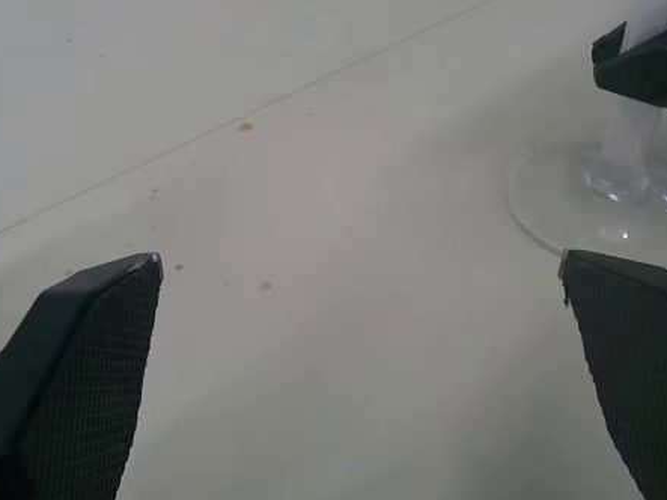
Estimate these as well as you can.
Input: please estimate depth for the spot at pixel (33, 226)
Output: about 0.232m
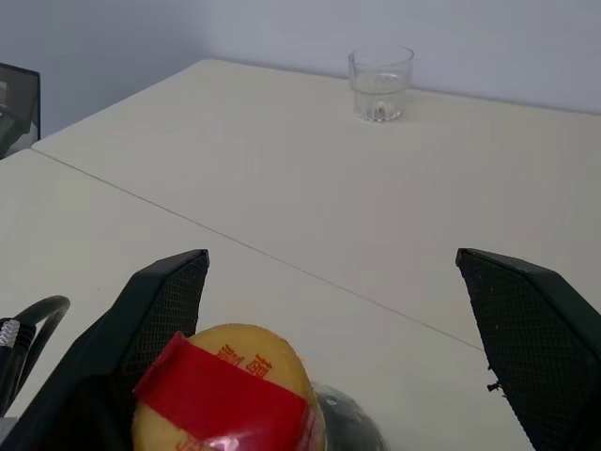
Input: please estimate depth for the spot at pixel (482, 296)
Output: about 0.091m
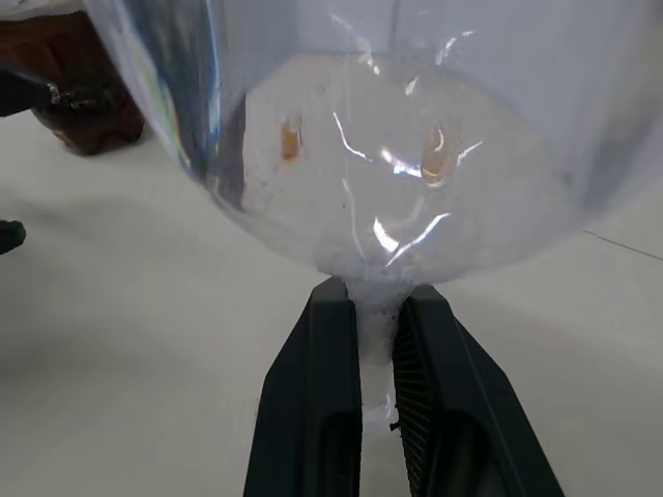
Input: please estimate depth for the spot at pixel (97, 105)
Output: about 0.264m
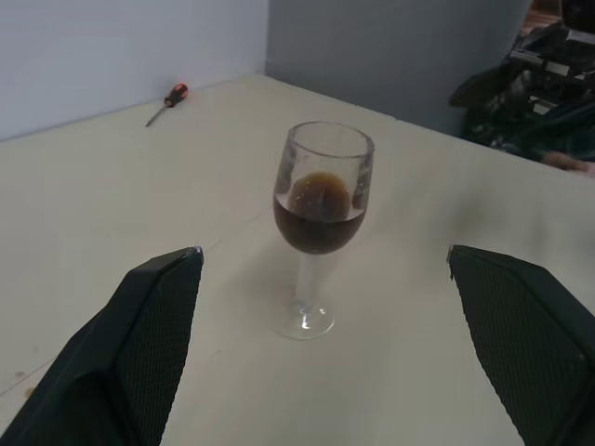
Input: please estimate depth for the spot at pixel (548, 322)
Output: about 0.066m
